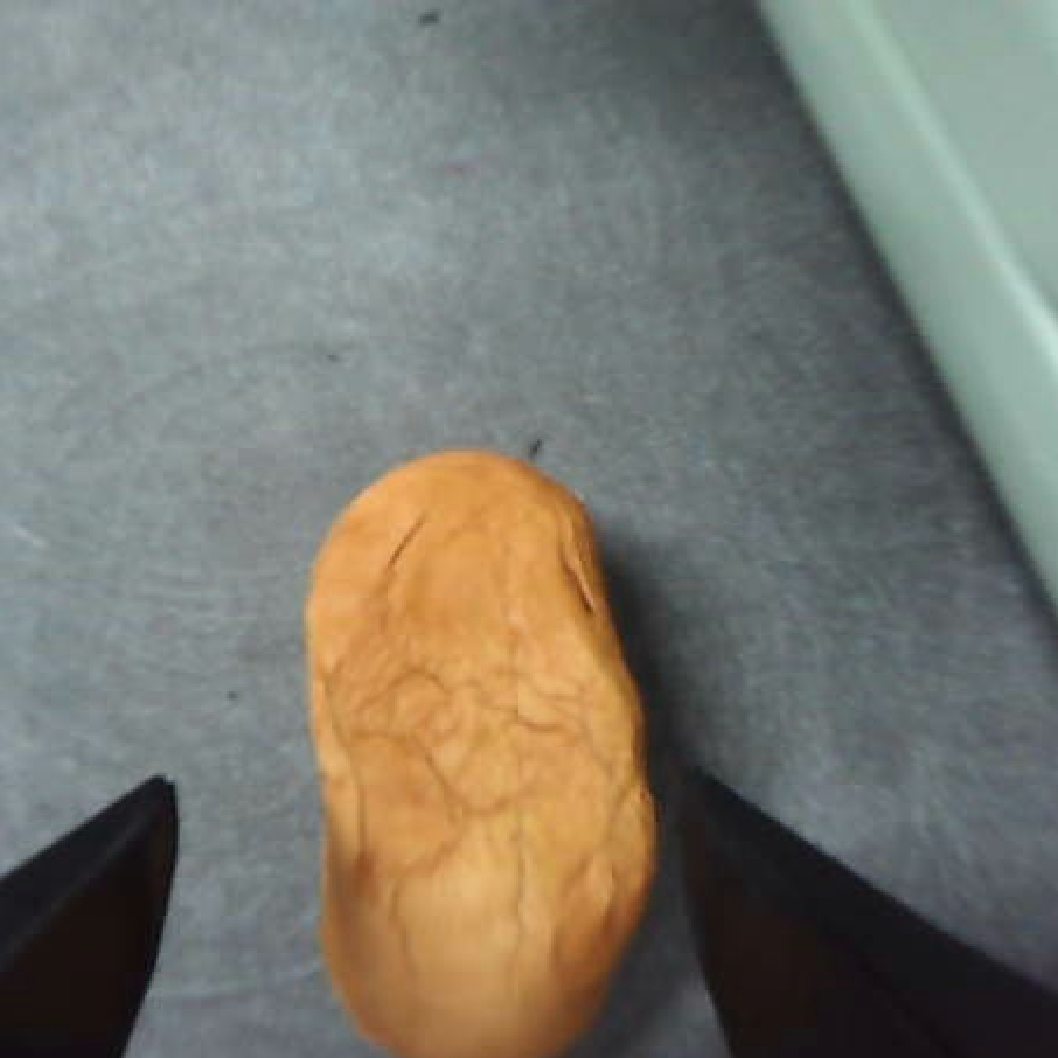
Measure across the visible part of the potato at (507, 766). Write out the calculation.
Physical size ≈ 4.4 cm
Edge pixels: (321, 776), (643, 759)
Size in the image = sqrt((643 - 321)^2 + (776 - 759)^2) = 322 px
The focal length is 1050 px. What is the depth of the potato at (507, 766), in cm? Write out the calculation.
Distance from the camera = focal length * physical size / size in the image = 1050 * 4.4 / 322 = 14.3 cm
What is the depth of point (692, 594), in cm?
19.4
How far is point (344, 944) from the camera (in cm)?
14.1
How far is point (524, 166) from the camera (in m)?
0.229
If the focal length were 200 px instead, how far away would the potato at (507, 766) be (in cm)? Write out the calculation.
Distance from the camera = focal length * physical size / size in the image = 200 * 4.4 / 322 = 2.7 cm
